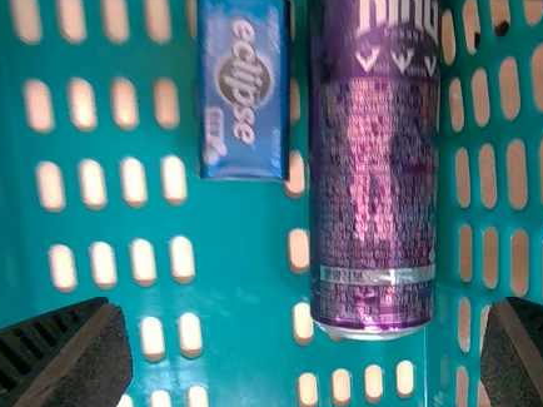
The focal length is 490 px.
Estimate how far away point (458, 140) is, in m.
0.22
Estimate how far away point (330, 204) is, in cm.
20.1
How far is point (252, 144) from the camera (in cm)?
21.2
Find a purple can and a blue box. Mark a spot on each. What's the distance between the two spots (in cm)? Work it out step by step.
Purple can: at (374, 202), depth ~ 19.6 cm
Blue box: at (244, 89), depth ~ 20.9 cm
Offset in the image plane ~ 7.4 cm
Depth offset = 20.9 - 19.6 = 1.3 cm
Total distance = sqrt(offset in the image plane**2 + depth offset**2) = sqrt(7.4**2 + 1.3**2) = 7.5 cm
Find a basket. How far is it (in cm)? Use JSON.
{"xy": [242, 233], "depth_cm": 24.0}
